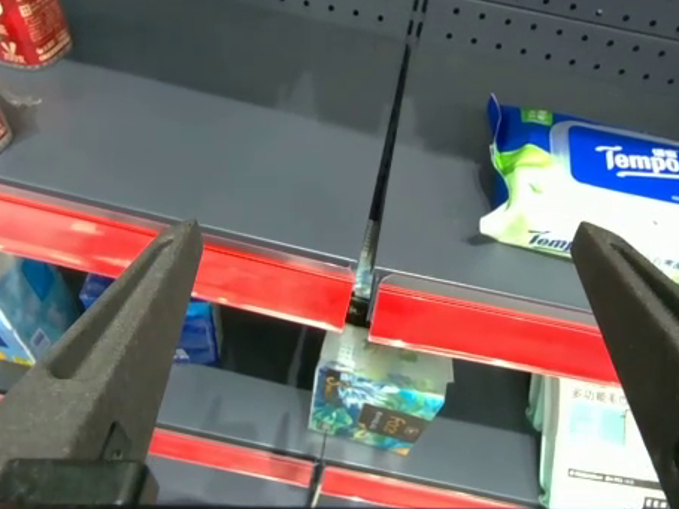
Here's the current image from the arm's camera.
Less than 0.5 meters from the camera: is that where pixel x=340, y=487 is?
No
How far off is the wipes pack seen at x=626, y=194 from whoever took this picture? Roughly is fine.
~0.30 meters
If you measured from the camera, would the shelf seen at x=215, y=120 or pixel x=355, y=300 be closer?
Pixel x=355, y=300
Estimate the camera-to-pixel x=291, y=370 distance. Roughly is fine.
~0.73 meters
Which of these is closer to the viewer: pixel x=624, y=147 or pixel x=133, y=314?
Pixel x=133, y=314
